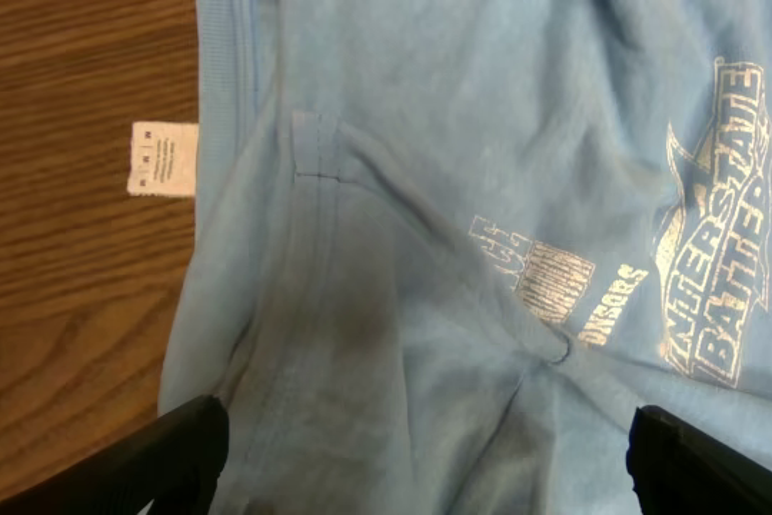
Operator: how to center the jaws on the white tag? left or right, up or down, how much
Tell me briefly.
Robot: 0.096m to the left and 0.036m up.
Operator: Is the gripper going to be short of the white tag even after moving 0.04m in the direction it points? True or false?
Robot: true
